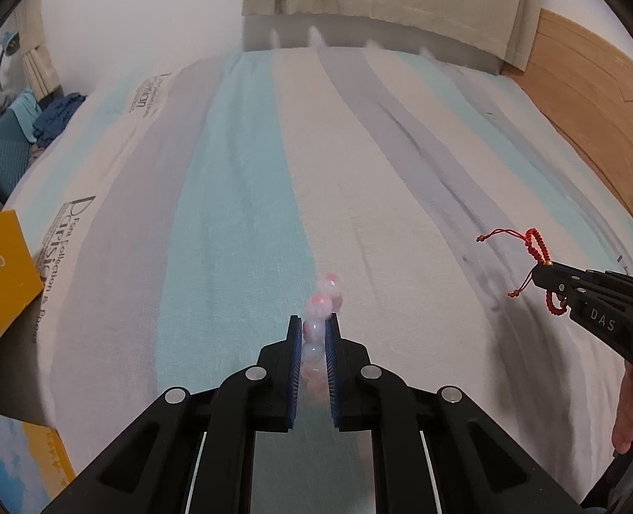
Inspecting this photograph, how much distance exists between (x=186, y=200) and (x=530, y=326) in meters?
0.42

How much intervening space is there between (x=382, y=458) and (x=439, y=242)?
25.4 centimetres

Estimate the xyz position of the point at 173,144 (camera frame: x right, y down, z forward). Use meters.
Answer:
(-0.250, -0.200, 0.378)

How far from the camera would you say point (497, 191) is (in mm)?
335

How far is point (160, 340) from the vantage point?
0.603 feet

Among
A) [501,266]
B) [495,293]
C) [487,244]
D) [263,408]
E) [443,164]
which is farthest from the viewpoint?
[443,164]

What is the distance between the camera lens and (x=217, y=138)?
38.1 centimetres

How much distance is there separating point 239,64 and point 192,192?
605 mm

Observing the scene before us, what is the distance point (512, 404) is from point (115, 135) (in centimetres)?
82.4

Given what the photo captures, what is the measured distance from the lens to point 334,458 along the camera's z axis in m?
0.14

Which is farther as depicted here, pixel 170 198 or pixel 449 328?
pixel 170 198

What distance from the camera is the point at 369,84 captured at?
555mm

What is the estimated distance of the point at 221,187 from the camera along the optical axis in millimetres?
304

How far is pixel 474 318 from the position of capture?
20.6cm

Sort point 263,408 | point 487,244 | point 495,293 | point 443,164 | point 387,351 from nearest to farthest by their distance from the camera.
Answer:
point 263,408 < point 387,351 < point 495,293 < point 487,244 < point 443,164

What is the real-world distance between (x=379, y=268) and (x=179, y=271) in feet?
0.63

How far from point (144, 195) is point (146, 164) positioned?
0.302 feet

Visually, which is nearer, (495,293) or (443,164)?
(495,293)

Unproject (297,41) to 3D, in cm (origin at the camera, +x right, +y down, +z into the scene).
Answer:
(-6.8, -79.7, 71.7)

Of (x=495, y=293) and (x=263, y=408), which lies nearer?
(x=263, y=408)

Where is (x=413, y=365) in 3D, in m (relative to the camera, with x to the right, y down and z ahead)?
(0.077, 0.085, 0.183)

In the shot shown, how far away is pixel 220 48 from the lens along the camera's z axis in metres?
0.67

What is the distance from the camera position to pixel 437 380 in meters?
0.17
